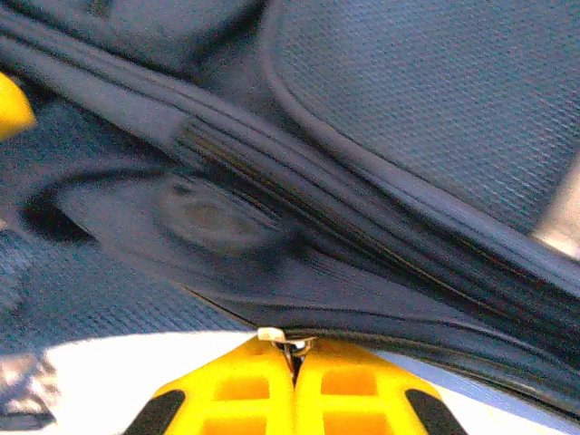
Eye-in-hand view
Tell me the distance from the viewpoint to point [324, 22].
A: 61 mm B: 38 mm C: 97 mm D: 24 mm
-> C: 97 mm
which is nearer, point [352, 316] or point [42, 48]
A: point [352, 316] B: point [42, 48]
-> A: point [352, 316]
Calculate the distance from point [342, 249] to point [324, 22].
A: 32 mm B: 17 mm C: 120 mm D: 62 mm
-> D: 62 mm
